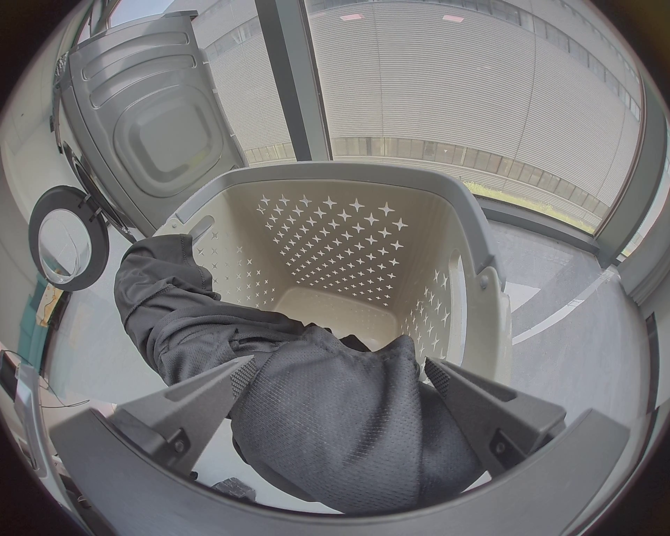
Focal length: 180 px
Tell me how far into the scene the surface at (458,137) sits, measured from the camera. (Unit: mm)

Depth: 469 mm.

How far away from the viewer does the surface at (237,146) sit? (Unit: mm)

It's about 489 mm away.

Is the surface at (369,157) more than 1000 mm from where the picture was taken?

No

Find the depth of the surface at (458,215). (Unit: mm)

148 mm, roughly.

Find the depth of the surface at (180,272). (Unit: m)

About 0.211 m from the camera.

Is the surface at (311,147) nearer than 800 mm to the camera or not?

Yes

